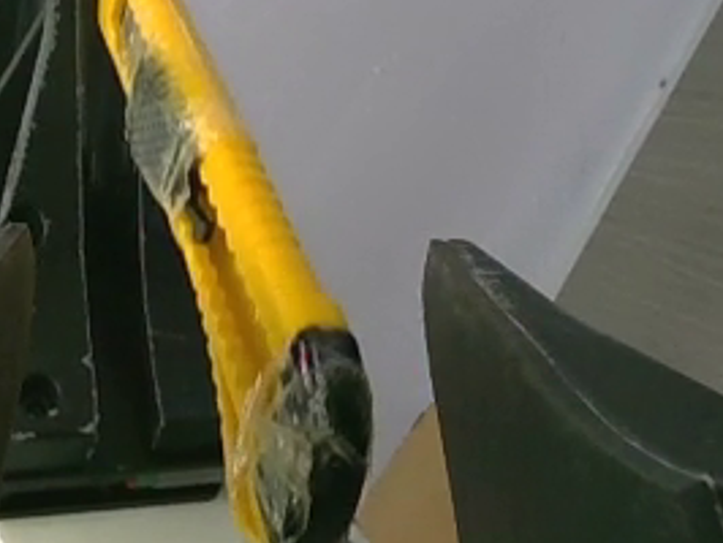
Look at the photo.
Tell me how far into the scene pixel (452, 104) sits, measured from the camera. Measure in m. Answer in JSON.

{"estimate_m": 0.773}

ok so pixel (577, 392) and pixel (490, 58), which one is further away from the camera in this shot
Answer in JSON.

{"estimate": "pixel (490, 58)"}

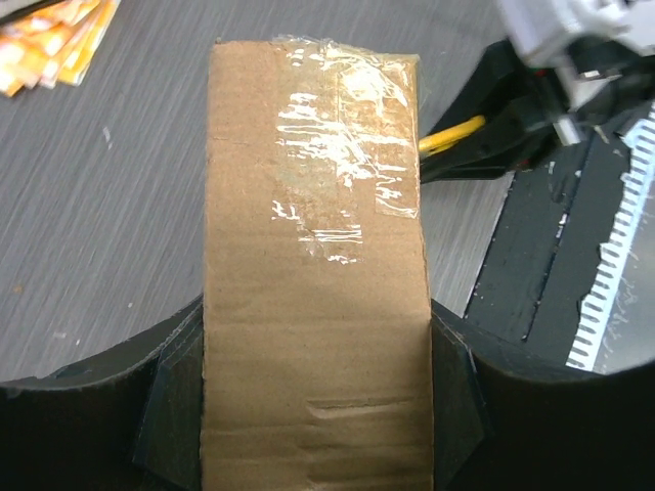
Tell me how far into the scene pixel (295, 115) sits, measured from the camera. Measure in m. Answer in JSON.

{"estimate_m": 0.111}

ok so pixel (600, 297) and pixel (395, 435), which one is further away from the camera in this shot
Answer in JSON.

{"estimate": "pixel (600, 297)"}

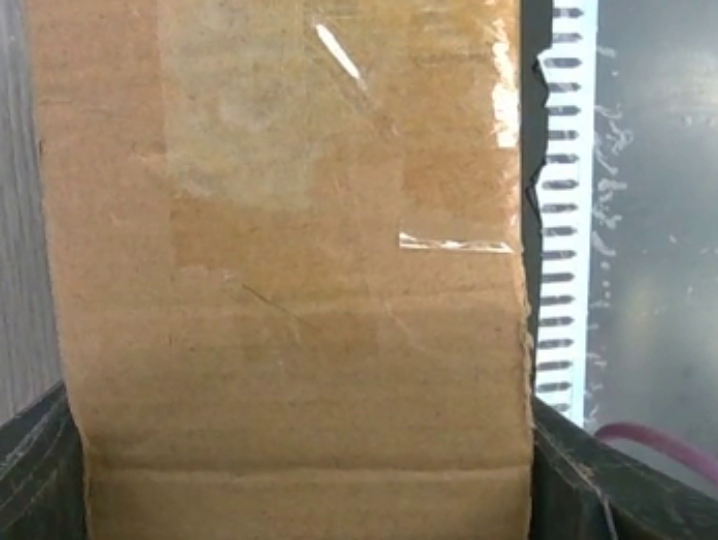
Tell me how far into the scene pixel (164, 98) sits, measured from the camera. Measure in m. Answer in JSON.

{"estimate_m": 0.099}

ok so pixel (716, 54) and pixel (129, 425), which one is further away from the camera in this shot
Answer in JSON.

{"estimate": "pixel (716, 54)"}

